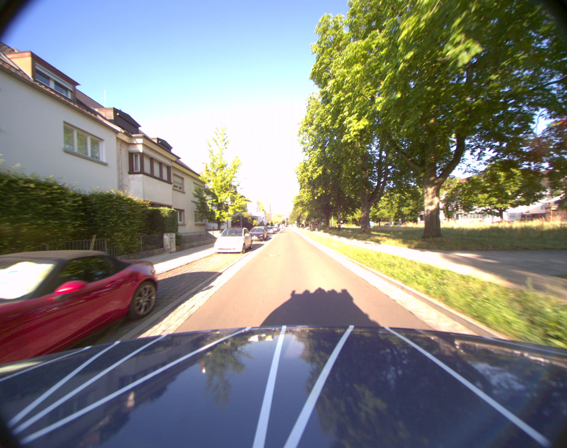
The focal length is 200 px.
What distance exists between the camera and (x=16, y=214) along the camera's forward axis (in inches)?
200

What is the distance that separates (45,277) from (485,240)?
16.0 meters

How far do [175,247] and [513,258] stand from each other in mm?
15350

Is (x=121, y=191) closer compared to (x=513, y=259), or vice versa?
(x=513, y=259)

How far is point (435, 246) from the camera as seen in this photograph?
1020 centimetres

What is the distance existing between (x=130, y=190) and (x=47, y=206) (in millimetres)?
7129

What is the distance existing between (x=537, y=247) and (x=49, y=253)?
17.4m

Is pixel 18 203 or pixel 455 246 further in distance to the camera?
pixel 455 246

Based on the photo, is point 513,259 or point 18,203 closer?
point 18,203

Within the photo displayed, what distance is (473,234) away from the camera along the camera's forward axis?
48.3 feet

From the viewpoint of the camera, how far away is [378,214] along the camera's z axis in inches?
2485

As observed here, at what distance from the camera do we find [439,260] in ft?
24.4

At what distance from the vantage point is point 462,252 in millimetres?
8686

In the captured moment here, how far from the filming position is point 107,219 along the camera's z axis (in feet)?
25.2

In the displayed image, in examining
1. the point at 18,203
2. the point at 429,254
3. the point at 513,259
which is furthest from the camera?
the point at 429,254

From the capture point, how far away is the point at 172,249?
11125 mm

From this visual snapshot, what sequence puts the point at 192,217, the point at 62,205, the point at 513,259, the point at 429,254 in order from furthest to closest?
the point at 192,217 → the point at 429,254 → the point at 513,259 → the point at 62,205

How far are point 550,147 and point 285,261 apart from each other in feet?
48.7

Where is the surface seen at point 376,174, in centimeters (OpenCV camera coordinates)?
(1156, -658, 2517)

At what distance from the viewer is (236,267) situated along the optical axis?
8316mm

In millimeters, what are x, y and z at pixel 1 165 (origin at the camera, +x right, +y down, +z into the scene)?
(-9583, -2061, 6738)

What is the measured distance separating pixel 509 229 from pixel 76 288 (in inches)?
843

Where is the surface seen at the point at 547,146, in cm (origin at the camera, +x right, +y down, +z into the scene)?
(1294, -391, 980)
